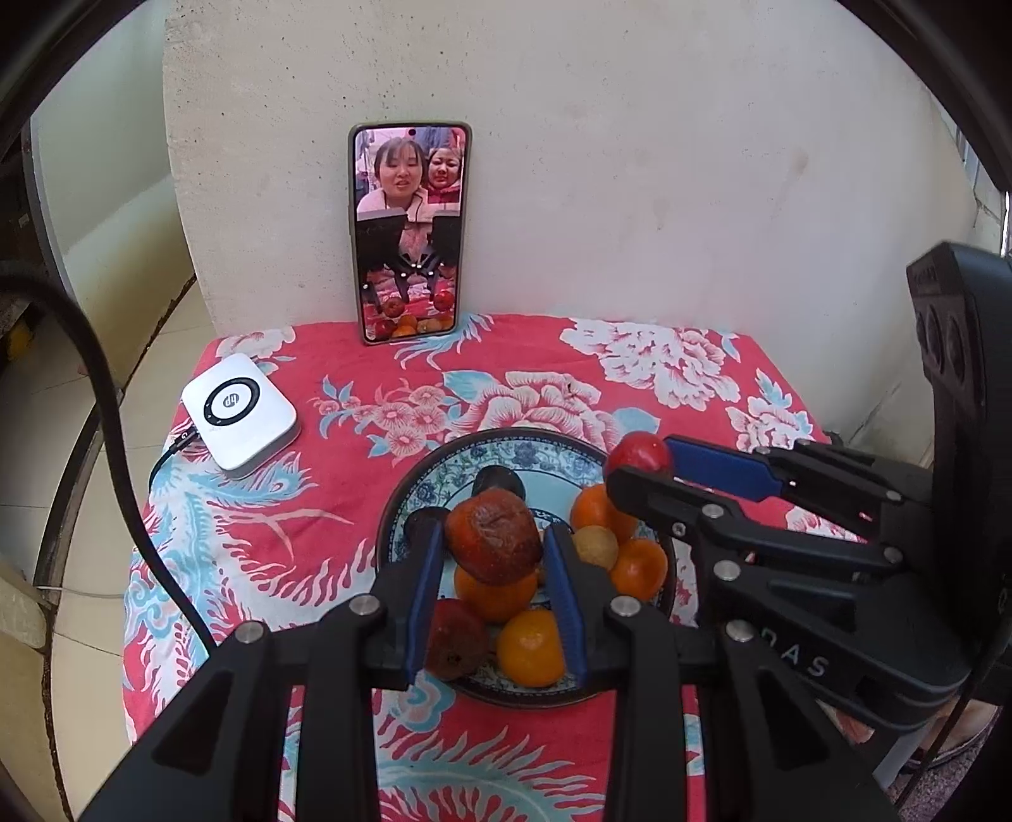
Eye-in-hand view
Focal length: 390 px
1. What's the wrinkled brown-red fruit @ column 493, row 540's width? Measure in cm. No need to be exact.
Something like 3 centimeters.
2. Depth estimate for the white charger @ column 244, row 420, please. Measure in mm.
It's roughly 200 millimeters from the lens.
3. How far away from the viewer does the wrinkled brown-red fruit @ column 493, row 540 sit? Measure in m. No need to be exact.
0.11 meters or so.
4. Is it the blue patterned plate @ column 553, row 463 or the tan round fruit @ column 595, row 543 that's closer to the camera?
The tan round fruit is nearer.
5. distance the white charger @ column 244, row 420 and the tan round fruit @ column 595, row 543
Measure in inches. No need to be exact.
It comes to 8 inches.
